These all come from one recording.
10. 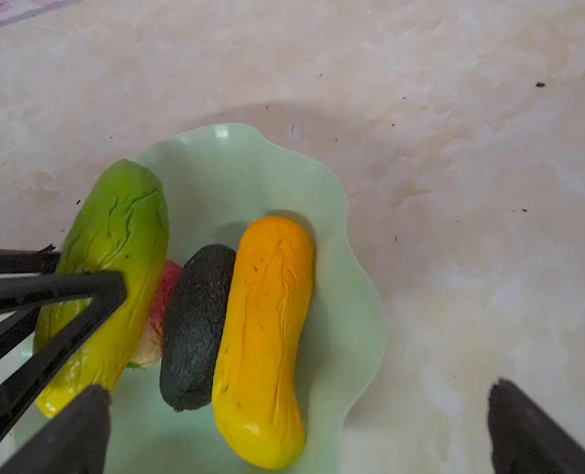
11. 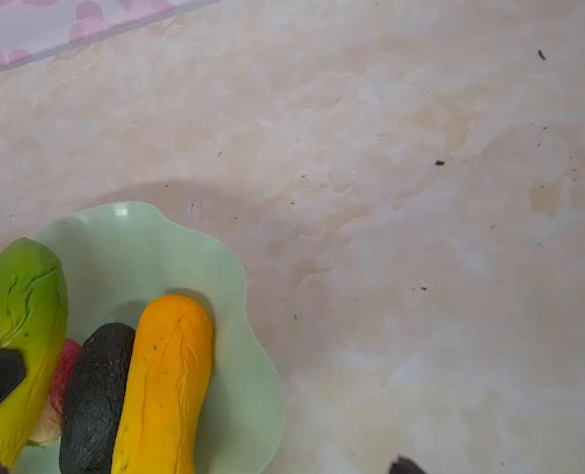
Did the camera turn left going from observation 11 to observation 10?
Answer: yes
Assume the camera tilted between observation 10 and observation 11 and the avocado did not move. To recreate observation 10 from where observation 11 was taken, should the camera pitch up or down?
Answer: down
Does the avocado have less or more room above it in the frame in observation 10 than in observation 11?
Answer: less
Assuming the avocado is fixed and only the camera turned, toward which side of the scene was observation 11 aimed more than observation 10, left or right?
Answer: right
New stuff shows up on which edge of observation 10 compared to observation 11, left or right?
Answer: left
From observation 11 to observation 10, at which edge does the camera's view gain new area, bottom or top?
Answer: bottom
